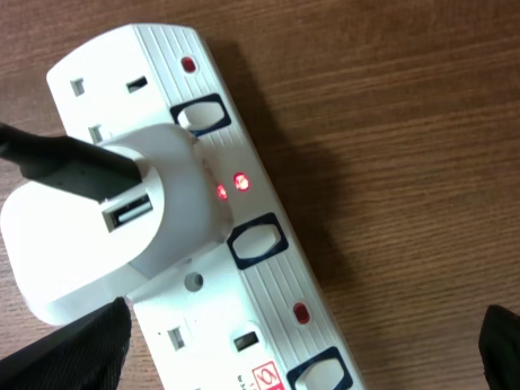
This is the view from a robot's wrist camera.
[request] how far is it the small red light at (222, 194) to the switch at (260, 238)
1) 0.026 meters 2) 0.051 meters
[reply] 1)
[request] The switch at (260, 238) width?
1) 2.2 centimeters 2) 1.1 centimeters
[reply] 2)
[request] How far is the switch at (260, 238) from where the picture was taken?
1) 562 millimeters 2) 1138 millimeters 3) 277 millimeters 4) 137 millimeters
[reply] 4)
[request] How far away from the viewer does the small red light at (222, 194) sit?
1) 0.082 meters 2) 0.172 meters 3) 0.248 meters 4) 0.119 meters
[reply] 4)
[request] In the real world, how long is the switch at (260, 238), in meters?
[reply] 0.017 meters
